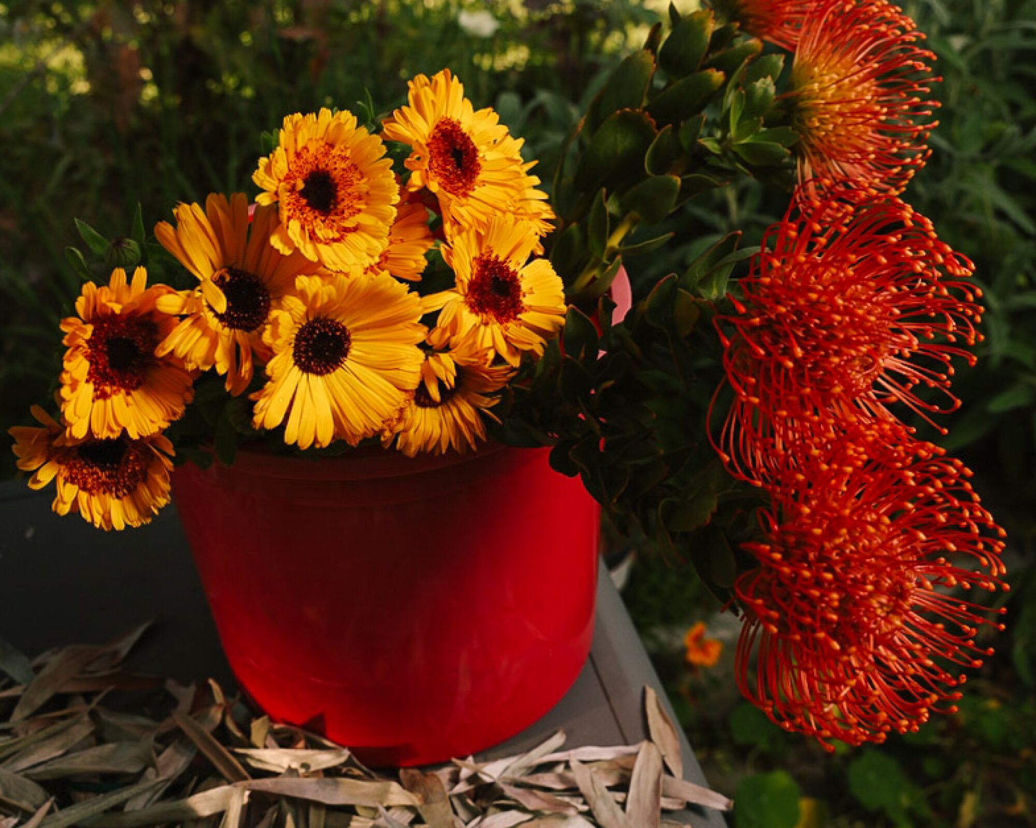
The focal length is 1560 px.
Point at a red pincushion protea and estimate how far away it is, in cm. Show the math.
Pixel: (866, 594)
Opposite edges: (806, 733), (930, 445)
Apparent span = √((930 − 806)² + (733 − 445)²) = 314 px
Actual span ≈ 11.1 cm
Distance = focal length × actual span ÷ apparent span = 1560 × 11.1 ÷ 314 = 55.1 cm
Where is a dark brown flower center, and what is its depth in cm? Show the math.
Pixel: (108, 467)
Opposite edges: (64, 471), (149, 462)
Apparent span = √((149 − 64)² + (471 − 462)²) = 85 px
Actual span ≈ 3.0 cm
Distance = focal length × actual span ÷ apparent span = 1560 × 3.0 ÷ 85 = 55.1 cm
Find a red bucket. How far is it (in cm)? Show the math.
Pixel: (397, 592)
Opposite edges: (195, 561), (592, 620)
Apparent span = √((592 − 195)² + (620 − 561)²) = 401 px
Actual span ≈ 16.4 cm
Distance = focal length × actual span ÷ apparent span = 1560 × 16.4 ÷ 401 = 63.8 cm
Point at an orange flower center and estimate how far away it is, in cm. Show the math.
Pixel: (324, 191)
Opposite edges: (316, 147), (332, 240)
Apparent span = √((332 − 316)² + (240 − 147)²) = 94 px
Actual span ≈ 3.1 cm
Distance = focal length × actual span ÷ apparent span = 1560 × 3.1 ÷ 94 = 51.4 cm
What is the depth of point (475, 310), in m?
0.542
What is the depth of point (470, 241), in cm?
54.1
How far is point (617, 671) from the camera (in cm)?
74.7
